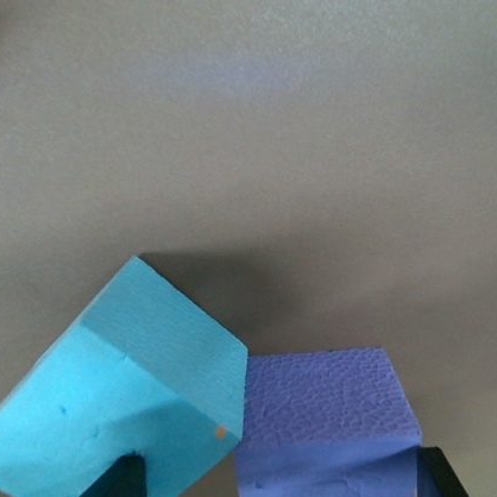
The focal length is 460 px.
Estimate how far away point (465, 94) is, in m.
0.160
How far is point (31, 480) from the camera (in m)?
0.136
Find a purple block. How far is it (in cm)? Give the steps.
Location: (332, 434)
Edge pixels: (237, 459), (415, 459)
Size in pixels = 415 - 237 = 178 px
True size ~ 5.6 cm
Depth = focal length * true size / size in pixels = 460 * 5.6 / 178 = 14.5 cm
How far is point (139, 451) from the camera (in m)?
0.136
